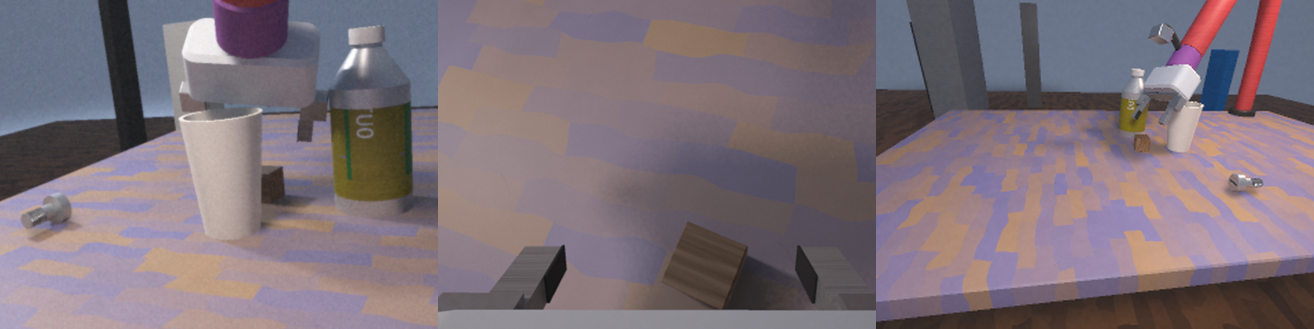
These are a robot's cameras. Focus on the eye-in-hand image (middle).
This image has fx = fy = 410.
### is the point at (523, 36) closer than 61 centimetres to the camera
yes

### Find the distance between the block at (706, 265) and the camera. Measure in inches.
7.3 inches

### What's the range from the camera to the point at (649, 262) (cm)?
22.1 centimetres

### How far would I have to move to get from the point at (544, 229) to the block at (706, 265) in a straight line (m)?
0.104 metres

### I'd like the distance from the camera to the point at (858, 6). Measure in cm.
25.0 centimetres

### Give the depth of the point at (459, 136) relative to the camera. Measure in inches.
10.9 inches

